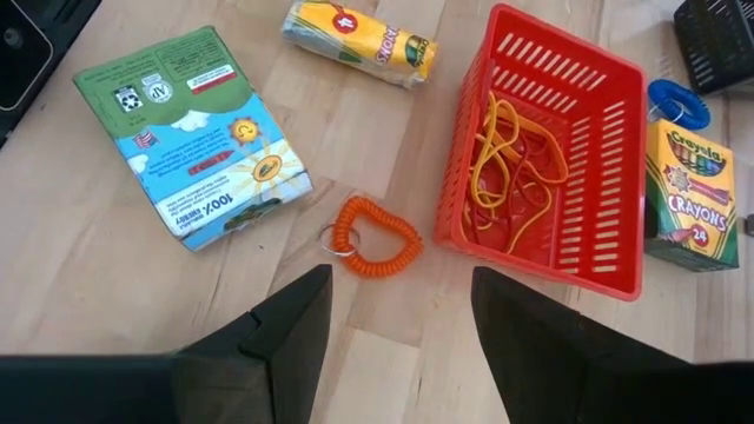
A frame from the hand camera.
(1) Which way would a fan aimed from the green-blue packet seen at (207, 130) at the orange coil push the air, right or left as seen by the camera?
Solution: right
(2) If the orange coil and the green-blue packet seen at (207, 130) swapped places, would the orange coil end up farther right in the picture?
Solution: no
